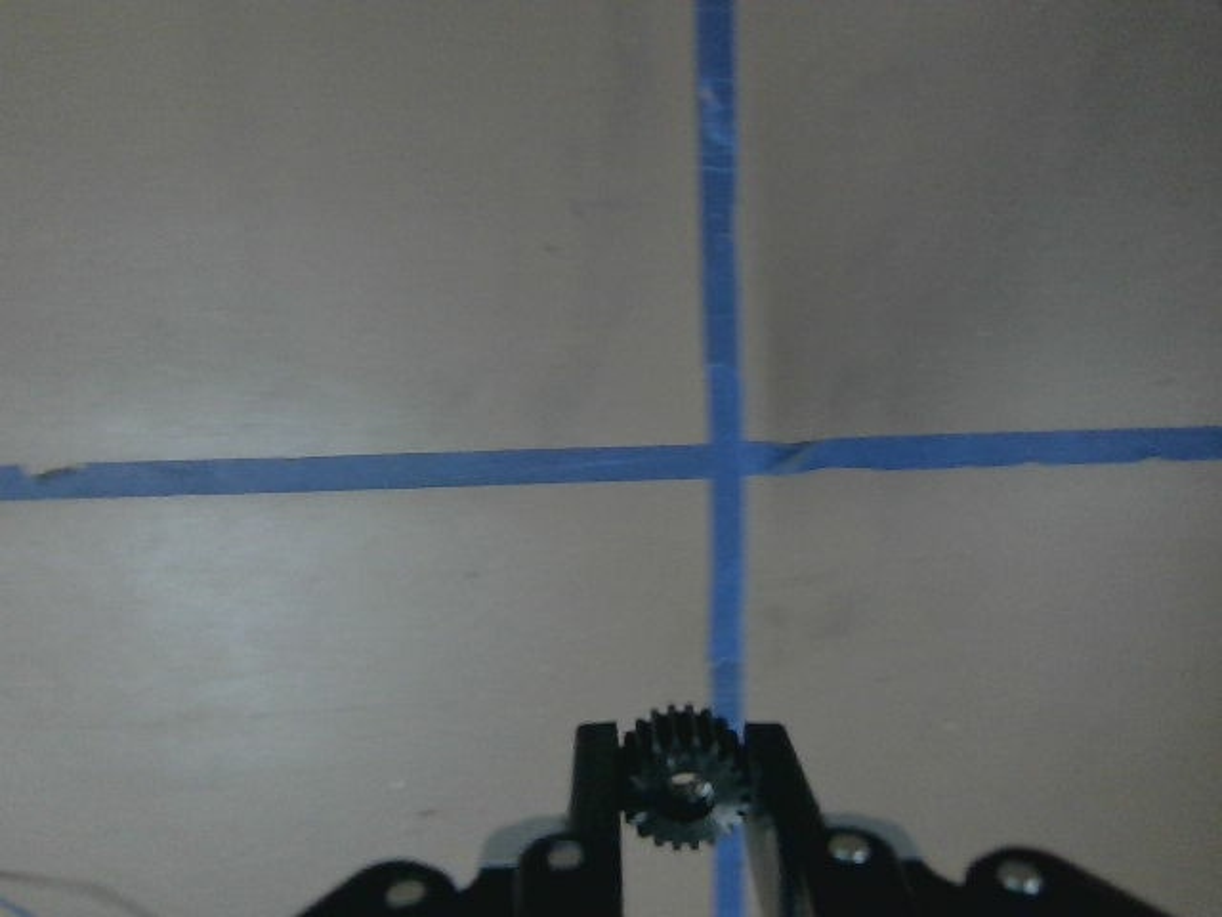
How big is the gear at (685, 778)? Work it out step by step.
Actual size ≈ 2.2 cm
Edge pixels: (683, 709), (688, 845)
Size in pixels = sqrt((688 - 683)^2 + (845 - 709)^2) = 136 px
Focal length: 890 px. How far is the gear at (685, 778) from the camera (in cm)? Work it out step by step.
Depth = focal length * actual size / size in pixels = 890 * 2.2 / 136 = 14.4 cm
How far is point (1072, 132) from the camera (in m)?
0.230
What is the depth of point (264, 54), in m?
0.216
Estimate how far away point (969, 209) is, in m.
0.234
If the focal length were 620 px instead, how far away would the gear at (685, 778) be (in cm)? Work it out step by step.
Depth = focal length * actual size / size in pixels = 620 * 2.2 / 136 = 10.0 cm
